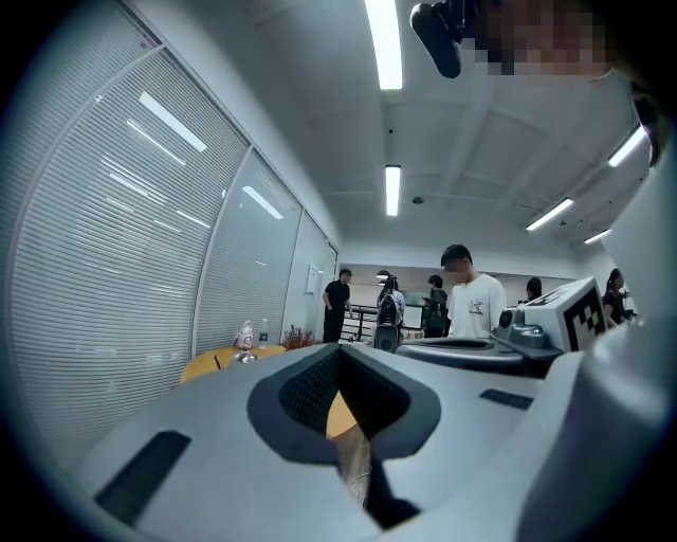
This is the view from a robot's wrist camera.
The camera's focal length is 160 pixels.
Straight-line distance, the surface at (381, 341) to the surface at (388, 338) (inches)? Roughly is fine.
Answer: 4
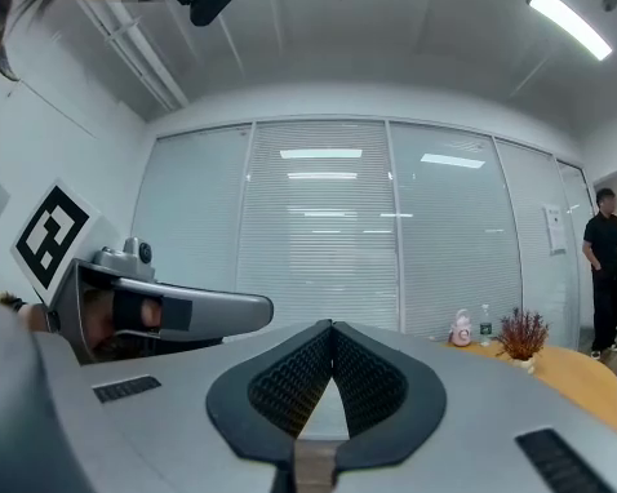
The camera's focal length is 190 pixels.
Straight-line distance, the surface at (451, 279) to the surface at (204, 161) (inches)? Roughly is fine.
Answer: 79
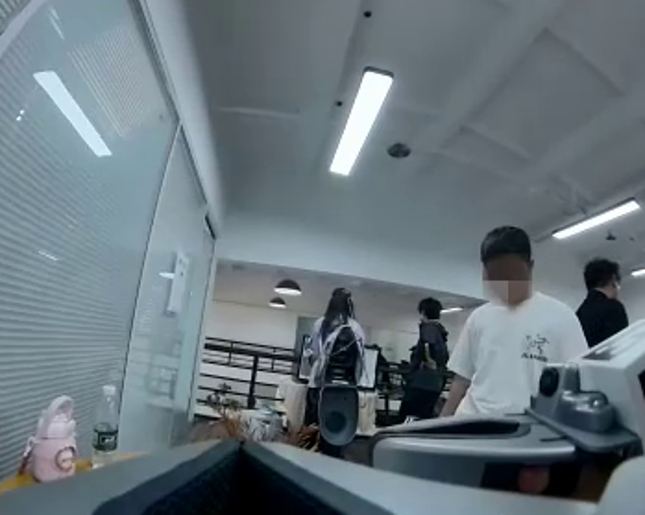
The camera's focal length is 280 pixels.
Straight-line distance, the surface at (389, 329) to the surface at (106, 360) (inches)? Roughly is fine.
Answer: 209
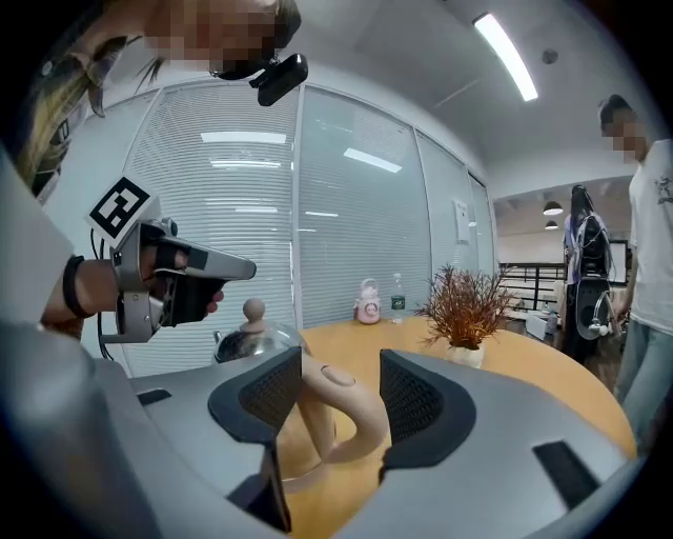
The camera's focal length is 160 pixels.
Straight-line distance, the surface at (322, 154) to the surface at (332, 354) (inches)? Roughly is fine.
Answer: 40
